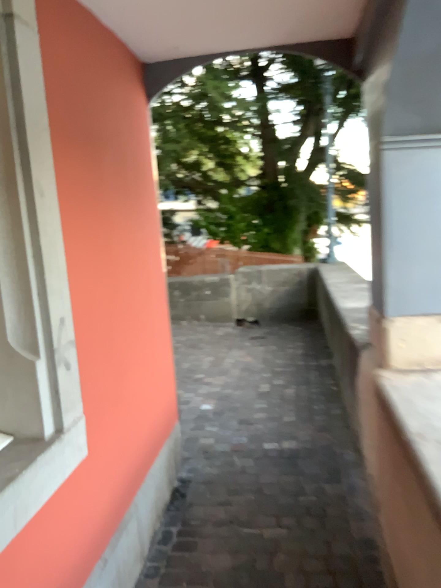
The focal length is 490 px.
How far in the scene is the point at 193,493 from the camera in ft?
8.28

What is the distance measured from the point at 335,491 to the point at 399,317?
0.95 m

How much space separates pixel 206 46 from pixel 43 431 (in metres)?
1.82

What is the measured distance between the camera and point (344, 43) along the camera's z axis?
232cm

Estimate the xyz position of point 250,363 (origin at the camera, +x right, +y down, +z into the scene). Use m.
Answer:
(0.31, 0.75, 4.92)

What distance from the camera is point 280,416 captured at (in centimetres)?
347

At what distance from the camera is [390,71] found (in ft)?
5.96

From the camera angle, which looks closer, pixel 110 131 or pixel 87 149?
pixel 87 149

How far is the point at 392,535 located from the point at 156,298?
51.5 inches

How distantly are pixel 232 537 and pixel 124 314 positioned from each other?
42.9 inches

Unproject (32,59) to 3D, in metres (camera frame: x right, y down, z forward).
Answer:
(-0.54, -0.65, 1.41)

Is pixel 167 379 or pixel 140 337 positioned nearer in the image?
pixel 140 337

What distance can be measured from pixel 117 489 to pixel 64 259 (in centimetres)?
94

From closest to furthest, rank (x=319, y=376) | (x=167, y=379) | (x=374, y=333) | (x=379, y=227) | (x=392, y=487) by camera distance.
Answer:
(x=392, y=487)
(x=379, y=227)
(x=374, y=333)
(x=167, y=379)
(x=319, y=376)

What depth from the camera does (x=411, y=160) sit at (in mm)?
2020

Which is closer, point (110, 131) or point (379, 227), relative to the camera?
point (110, 131)

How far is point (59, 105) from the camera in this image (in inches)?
63.0

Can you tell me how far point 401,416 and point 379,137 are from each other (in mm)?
1133

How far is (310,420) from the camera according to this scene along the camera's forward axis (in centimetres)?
335

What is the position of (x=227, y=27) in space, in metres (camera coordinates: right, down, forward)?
(0.03, -1.14, 2.16)

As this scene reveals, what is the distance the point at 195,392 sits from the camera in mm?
4086

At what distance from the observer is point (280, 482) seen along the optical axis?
2586mm

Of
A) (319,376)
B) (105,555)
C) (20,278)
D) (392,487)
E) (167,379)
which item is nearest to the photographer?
(20,278)
